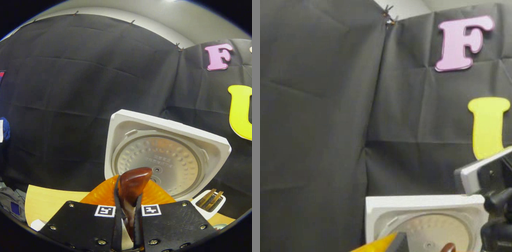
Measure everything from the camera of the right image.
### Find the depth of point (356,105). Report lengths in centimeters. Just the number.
111.1

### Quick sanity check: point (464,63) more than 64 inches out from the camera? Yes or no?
No

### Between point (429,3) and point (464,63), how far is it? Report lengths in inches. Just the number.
81.0

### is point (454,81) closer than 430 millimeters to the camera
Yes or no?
No

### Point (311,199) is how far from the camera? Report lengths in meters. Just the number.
0.876

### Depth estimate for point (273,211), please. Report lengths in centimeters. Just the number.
74.3

